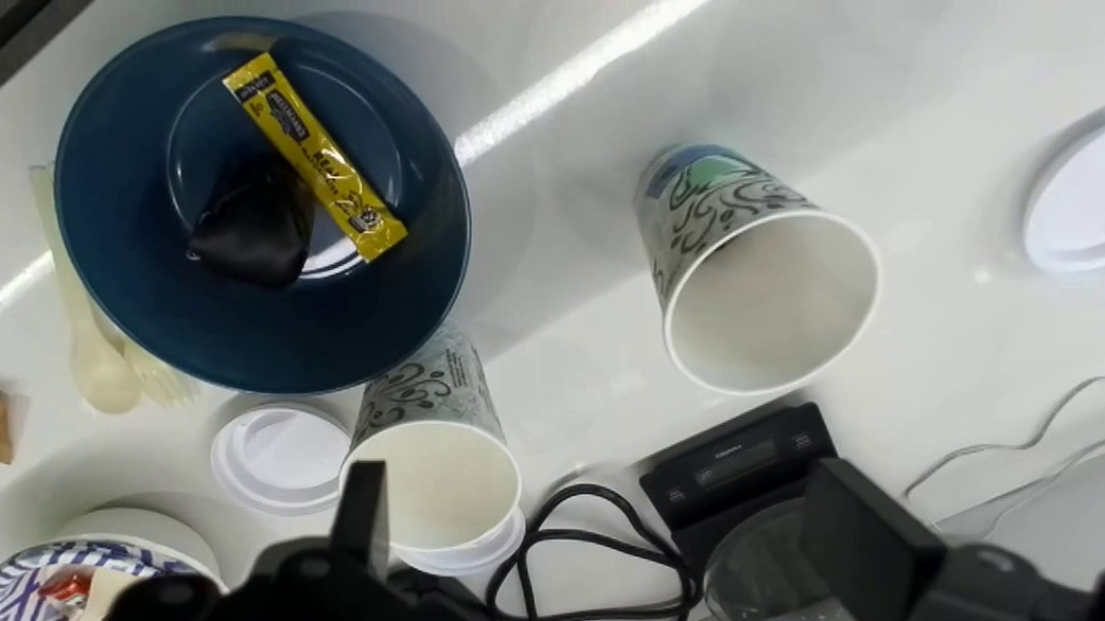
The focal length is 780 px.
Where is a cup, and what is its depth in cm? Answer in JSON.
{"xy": [768, 279], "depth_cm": 36.1}
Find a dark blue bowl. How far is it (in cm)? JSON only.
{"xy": [301, 340], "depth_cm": 39.7}
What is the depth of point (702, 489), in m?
0.511
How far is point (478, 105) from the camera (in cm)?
37.6
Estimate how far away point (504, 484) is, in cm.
36.1
